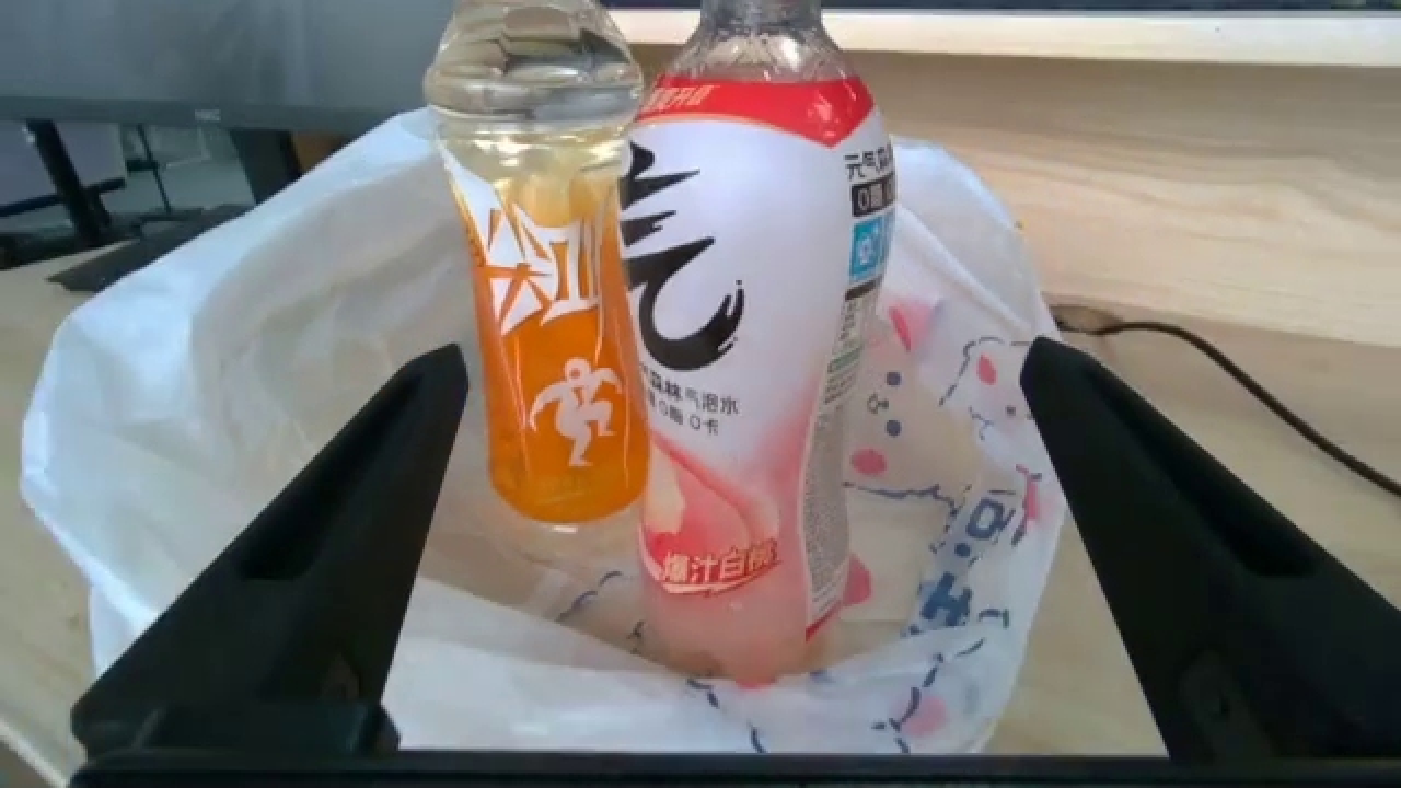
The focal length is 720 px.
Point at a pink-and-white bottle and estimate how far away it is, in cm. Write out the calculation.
Pixel: (745, 349)
Edge pixels: (642, 342), (865, 342)
Apparent span = 865 - 642 = 223 px
Actual span ≈ 5.2 cm
Depth = focal length · actual span / apparent span = 720 · 5.2 / 223 = 16.8 cm
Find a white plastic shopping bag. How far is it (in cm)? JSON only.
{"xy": [198, 438], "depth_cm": 18.2}
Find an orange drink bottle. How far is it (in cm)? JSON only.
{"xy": [539, 285], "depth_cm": 22.4}
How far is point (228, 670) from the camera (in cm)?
6.2
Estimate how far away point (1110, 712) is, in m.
0.219
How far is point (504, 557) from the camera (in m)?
0.265
